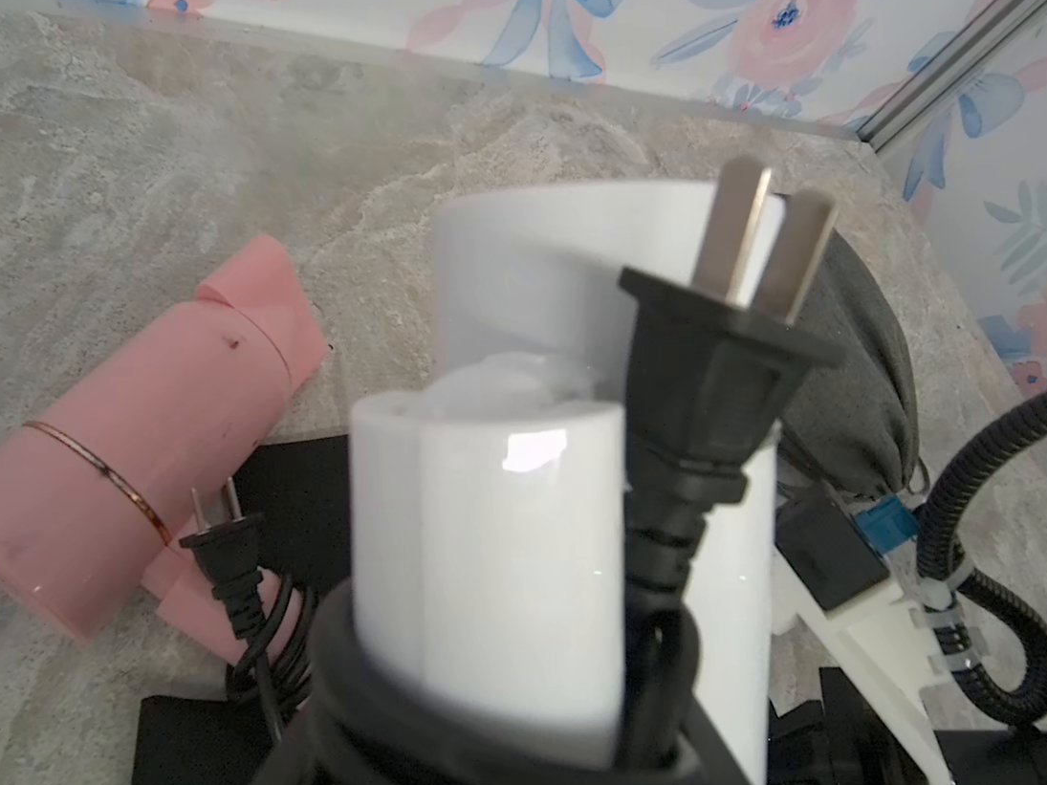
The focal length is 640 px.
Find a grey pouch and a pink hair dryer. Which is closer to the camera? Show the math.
Grey pouch: pixel (851, 420), depth ≈ 42.5 cm
Pink hair dryer: pixel (67, 515), depth ≈ 20.8 cm
Comparison: 20.8 < 42.5
Closer: pink hair dryer
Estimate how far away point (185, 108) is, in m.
0.38
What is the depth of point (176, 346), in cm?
25.0
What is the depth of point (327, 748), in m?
0.07
